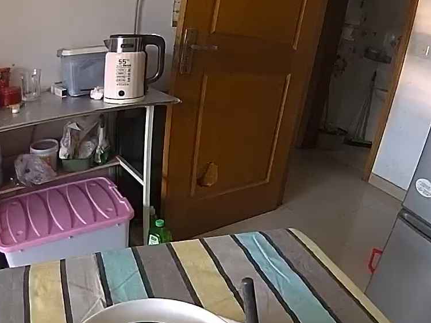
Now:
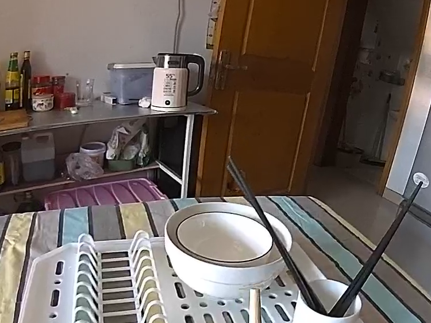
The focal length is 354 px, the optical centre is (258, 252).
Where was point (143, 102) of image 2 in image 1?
[95, 94]
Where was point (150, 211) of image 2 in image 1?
[67, 281]
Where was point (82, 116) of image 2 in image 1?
[28, 115]
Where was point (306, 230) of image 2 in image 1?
[286, 298]
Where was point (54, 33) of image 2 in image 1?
out of view
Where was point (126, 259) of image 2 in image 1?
out of view
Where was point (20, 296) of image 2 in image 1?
out of view
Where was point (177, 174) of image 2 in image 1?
[139, 174]
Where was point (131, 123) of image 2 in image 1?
[83, 118]
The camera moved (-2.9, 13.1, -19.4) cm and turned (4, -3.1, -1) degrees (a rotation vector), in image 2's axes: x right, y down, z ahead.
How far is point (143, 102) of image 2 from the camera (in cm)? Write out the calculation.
Match in image 1: (95, 94)
Lens distortion: too large to triangulate
Depth ≈ 131.8 cm
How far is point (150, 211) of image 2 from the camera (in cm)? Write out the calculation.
Match in image 1: (67, 281)
Lens distortion: too large to triangulate
Depth ≈ 59.9 cm
